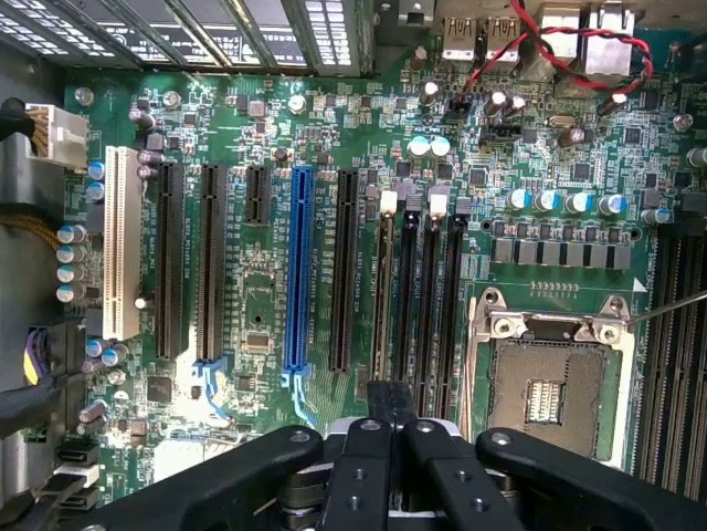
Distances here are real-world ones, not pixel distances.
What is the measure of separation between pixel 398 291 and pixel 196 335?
9.6 centimetres

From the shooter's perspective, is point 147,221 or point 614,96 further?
point 147,221

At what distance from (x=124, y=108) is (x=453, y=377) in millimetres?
195

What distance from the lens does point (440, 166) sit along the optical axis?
194mm

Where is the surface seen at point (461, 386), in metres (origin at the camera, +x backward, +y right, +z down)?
(-0.200, 0.050, 0.053)

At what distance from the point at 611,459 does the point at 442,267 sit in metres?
0.120

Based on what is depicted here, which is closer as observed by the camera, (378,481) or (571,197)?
(378,481)

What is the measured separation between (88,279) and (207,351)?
6.7cm

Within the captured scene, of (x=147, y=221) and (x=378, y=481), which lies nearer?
(x=378, y=481)

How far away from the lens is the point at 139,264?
0.200m

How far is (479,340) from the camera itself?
0.197m

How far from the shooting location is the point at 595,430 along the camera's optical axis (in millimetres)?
199

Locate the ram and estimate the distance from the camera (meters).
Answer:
(383, 289), 0.197 meters

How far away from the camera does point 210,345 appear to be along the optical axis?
19.6cm

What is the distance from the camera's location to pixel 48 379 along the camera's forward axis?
162 millimetres

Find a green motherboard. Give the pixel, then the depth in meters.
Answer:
(264,298), 0.202 meters

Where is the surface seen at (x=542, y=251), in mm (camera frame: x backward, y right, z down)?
(-191, 84, -8)

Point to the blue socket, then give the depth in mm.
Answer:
(297, 266), 196 mm

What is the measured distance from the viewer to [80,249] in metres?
0.202

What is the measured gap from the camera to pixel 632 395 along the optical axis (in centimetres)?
19.8
